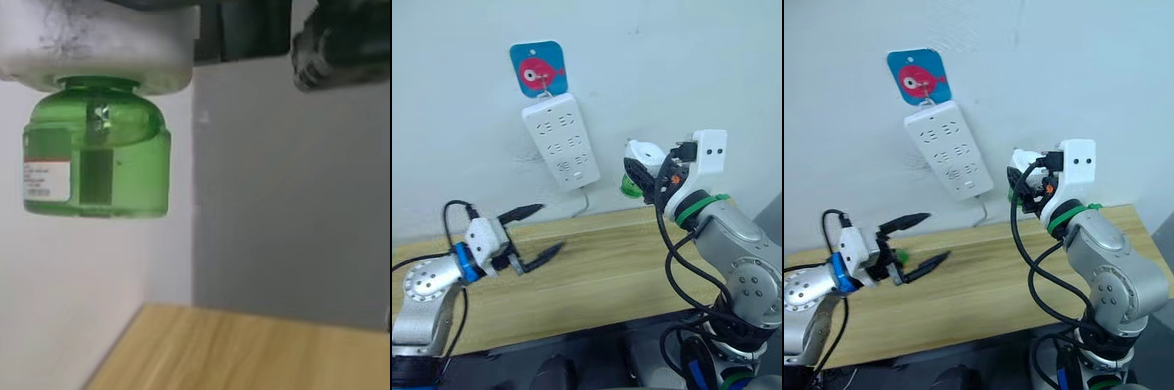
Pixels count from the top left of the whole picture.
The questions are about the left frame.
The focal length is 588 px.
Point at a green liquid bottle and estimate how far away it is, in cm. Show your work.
Pixel: (95, 152)
Edge pixels: (23, 147), (170, 147)
Apparent size = 170 - 23 = 147 px
Physical size ~ 3.7 cm
Distance from the camera = focal length * physical size / apparent size = 588 * 3.7 / 147 = 14.8 cm
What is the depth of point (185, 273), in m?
0.790
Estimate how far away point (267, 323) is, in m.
0.599
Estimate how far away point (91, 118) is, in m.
0.138
